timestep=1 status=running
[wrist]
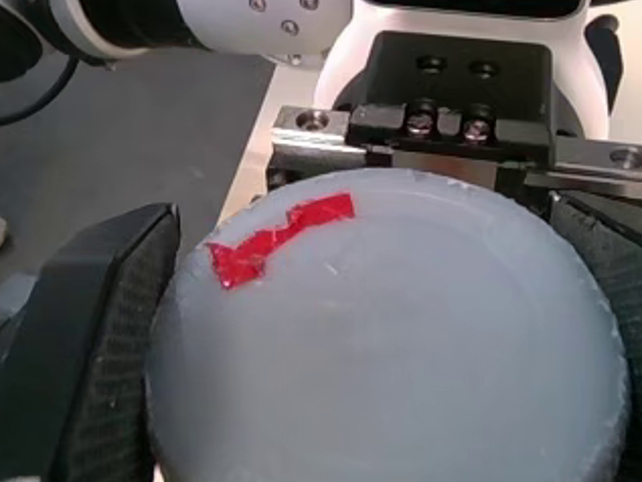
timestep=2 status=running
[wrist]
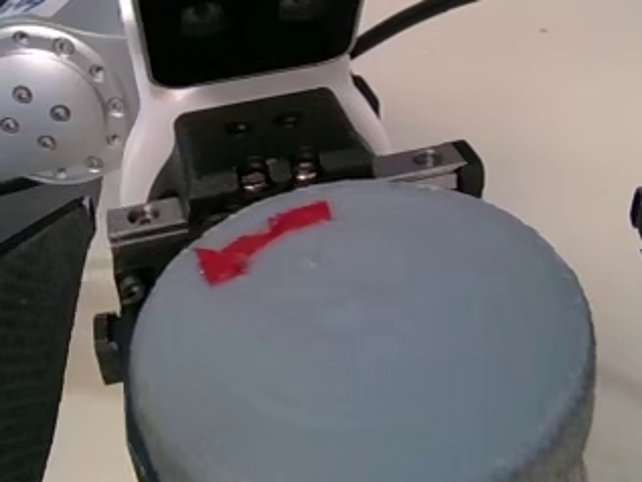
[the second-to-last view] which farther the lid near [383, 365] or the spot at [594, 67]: the spot at [594, 67]
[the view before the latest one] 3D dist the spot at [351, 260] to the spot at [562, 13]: 89 mm
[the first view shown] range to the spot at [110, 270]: 80 mm
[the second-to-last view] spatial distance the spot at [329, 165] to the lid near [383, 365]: 70 mm
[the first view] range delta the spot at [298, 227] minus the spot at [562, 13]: -59 mm
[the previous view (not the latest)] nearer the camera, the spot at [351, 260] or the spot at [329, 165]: the spot at [351, 260]
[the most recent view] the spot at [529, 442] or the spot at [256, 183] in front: the spot at [529, 442]
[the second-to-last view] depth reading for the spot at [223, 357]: 81 mm
